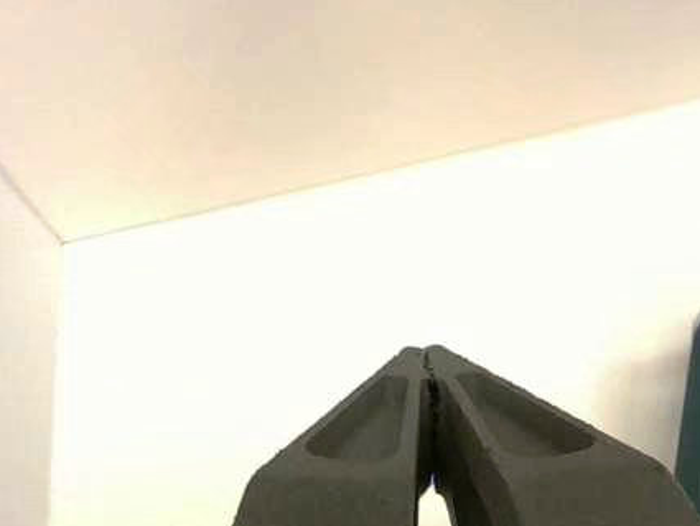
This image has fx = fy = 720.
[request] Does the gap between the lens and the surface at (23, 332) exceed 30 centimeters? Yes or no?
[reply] yes
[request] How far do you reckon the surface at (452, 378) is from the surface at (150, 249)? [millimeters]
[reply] About 544 millimeters apart.
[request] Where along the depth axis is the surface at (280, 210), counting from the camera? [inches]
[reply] It's roughly 24.4 inches from the lens.
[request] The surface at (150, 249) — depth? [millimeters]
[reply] 627 millimeters or so.
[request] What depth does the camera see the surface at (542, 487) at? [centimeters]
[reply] 8.0 centimeters from the camera.
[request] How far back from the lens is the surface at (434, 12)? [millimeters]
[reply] 497 millimeters.
